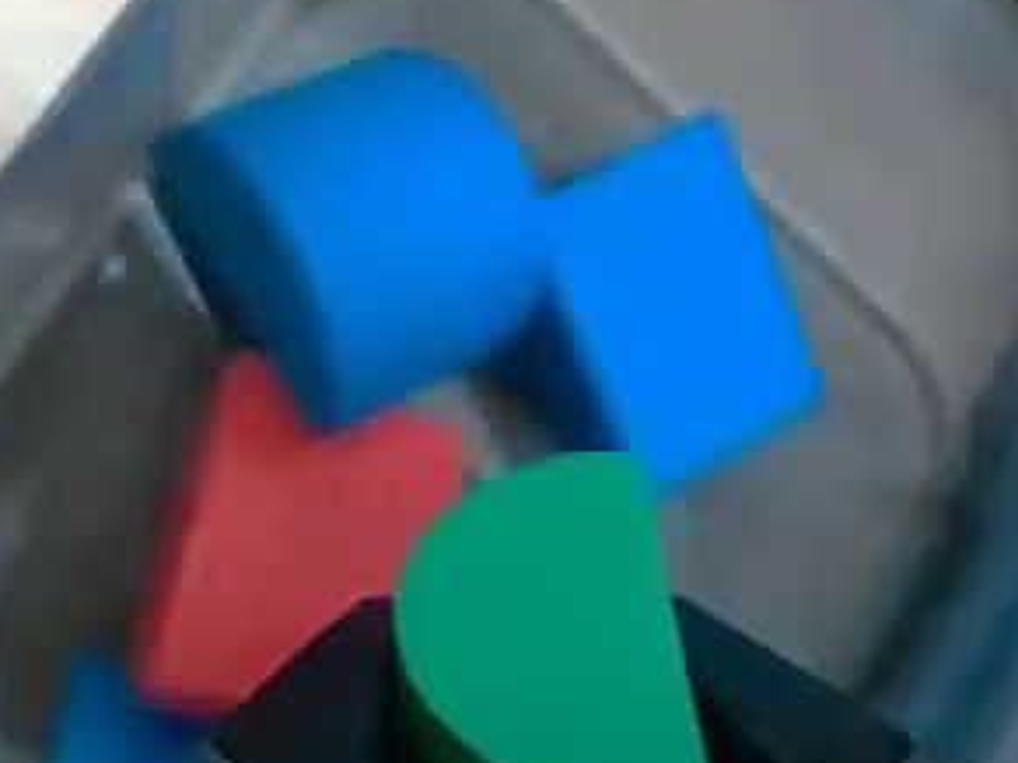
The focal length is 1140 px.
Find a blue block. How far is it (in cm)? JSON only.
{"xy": [348, 190], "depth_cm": 11.5}
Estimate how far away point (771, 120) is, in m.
0.168
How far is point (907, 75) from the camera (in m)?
0.176
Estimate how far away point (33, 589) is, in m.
0.138
